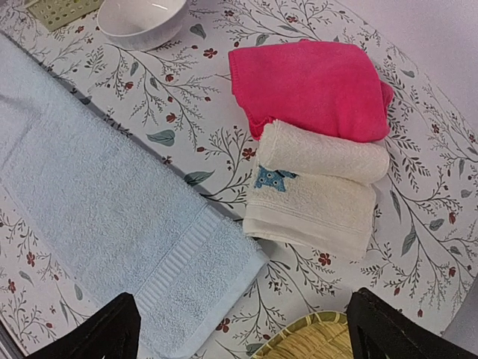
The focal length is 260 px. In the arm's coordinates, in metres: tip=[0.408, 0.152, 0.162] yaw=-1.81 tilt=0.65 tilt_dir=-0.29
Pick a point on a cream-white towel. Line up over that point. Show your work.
Cream-white towel: pixel (314, 203)
Spot straight below the gripper: (237, 263)
Error right in the image ~ 0.075 m
Error up in the image ~ 0.056 m
Image right, in the arm's axes = (cos(yaw), sin(yaw)) = (cos(-1.81), sin(-1.81)) = (-0.237, -0.972)
Image up, in the arm's axes = (-sin(yaw), cos(yaw)) = (0.972, -0.237)
Move = error right * image right + error up * image up = 0.075 * (-0.237, -0.972) + 0.056 * (0.972, -0.237) = (0.037, -0.086) m
New position = tip + move = (0.408, 0.152) + (0.037, -0.086) = (0.445, 0.066) m
Length of the move = sqrt(0.037**2 + (-0.086)**2) = 0.094 m
Lined up already (within 0.02 m)? 0.094 >= 0.02, so no
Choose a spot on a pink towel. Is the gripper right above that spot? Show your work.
Pink towel: pixel (314, 85)
Spot straight below the gripper: (237, 263)
Error right in the image ~ 0.078 m
Error up in the image ~ 0.167 m
Image right, in the arm's axes = (cos(yaw), sin(yaw)) = (cos(-1.81), sin(-1.81)) = (-0.237, -0.972)
Image up, in the arm's axes = (-sin(yaw), cos(yaw)) = (0.972, -0.237)
Move = error right * image right + error up * image up = 0.078 * (-0.237, -0.972) + 0.167 * (0.972, -0.237) = (0.144, -0.115) m
New position = tip + move = (0.408, 0.152) + (0.144, -0.115) = (0.552, 0.037) m
Length of the move = sqrt(0.144**2 + (-0.115)**2) = 0.184 m
Lined up (within 0.02 m)? 0.184 >= 0.02, so no
